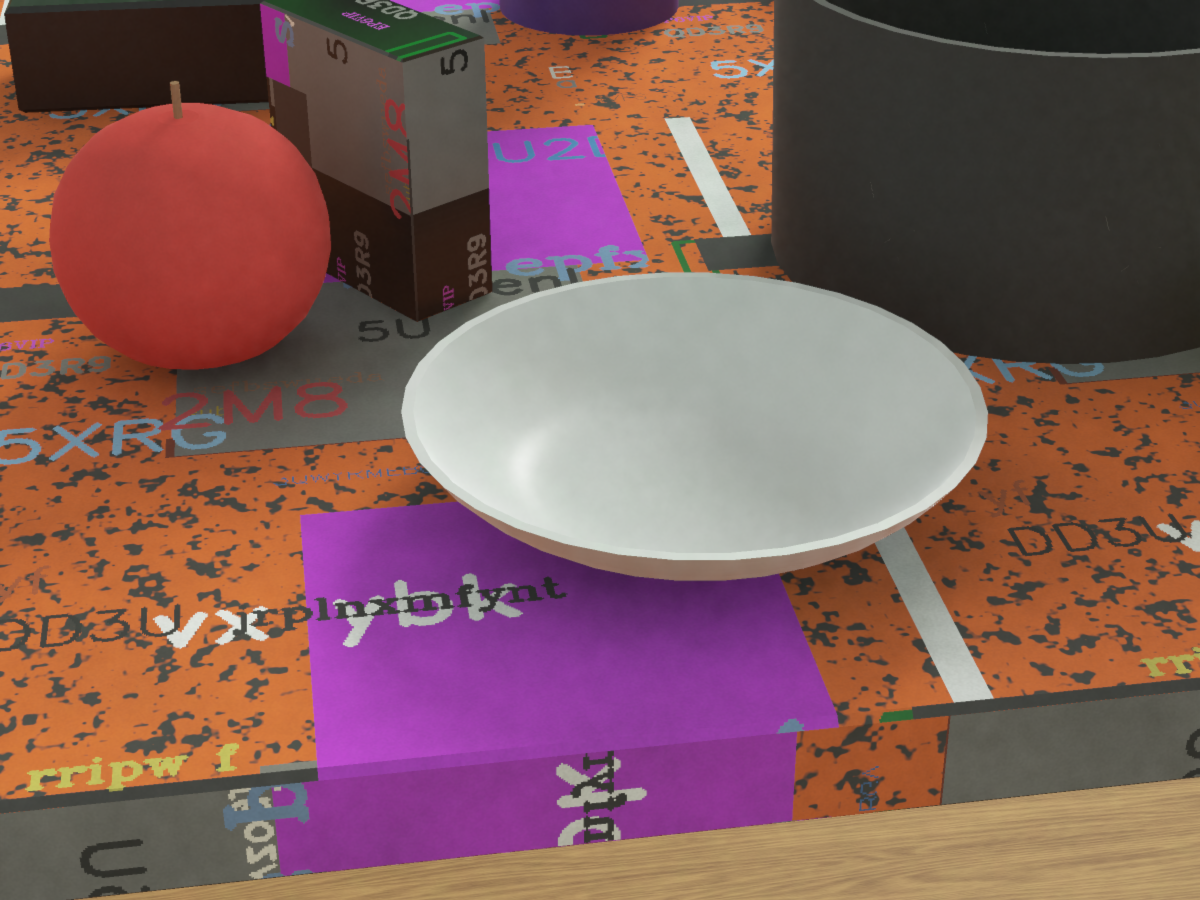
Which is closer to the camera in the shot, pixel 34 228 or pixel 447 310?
pixel 447 310

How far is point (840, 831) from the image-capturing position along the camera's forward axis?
1.582 m

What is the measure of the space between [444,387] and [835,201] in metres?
0.143

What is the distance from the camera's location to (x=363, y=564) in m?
0.530

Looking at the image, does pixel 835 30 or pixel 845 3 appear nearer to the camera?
pixel 835 30

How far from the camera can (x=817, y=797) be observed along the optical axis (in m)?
0.486

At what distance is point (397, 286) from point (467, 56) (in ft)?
0.243

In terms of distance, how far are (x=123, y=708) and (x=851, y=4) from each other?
367mm

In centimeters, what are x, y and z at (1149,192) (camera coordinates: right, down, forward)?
(15.4, -7.2, 59.2)

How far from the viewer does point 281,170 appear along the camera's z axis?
0.590m

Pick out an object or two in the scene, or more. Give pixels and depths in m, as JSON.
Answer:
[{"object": "box", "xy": [388, 144], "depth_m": 0.621}]

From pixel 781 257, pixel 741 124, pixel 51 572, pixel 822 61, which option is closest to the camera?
pixel 51 572

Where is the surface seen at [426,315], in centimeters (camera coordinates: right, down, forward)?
(-5.3, -4.1, 64.5)

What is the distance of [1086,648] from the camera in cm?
49.8

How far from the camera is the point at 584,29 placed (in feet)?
2.834

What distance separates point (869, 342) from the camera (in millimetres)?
587

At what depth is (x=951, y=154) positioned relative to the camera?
1.953ft
